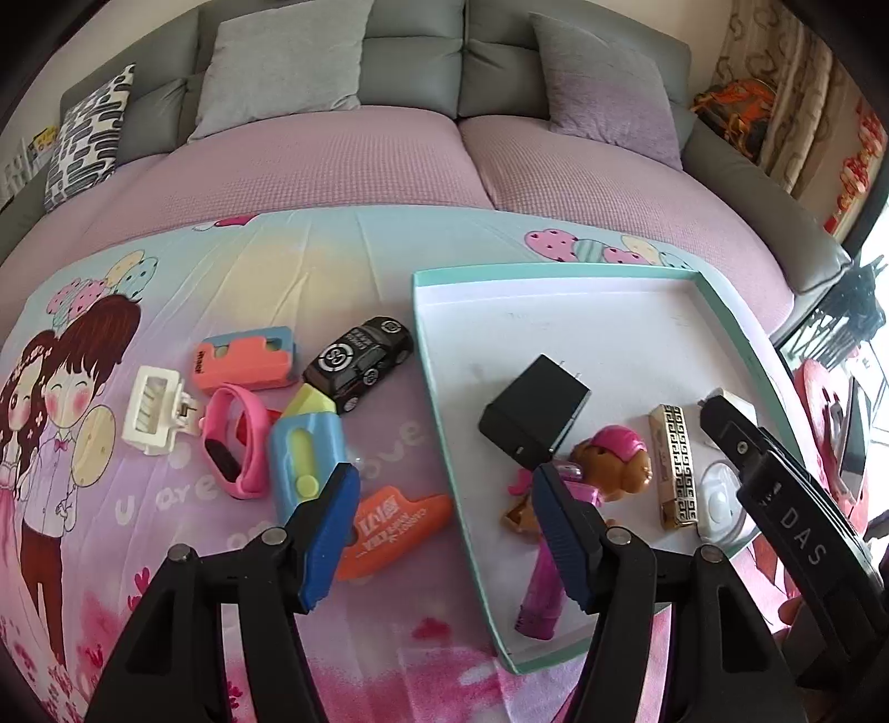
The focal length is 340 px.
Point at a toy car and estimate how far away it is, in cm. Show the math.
Location: (375, 347)
Edges: (339, 337), (380, 380)
Apparent size = √((380 - 339)² + (380 - 337)²) = 59 px
Physical size ≈ 3.4 cm
Depth = focal length × physical size / apparent size = 340 × 3.4 / 59 = 19.6 cm
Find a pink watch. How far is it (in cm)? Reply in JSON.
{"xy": [245, 480], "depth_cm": 14.4}
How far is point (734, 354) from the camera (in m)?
0.24
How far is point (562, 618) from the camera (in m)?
0.14
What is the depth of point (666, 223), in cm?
40.1
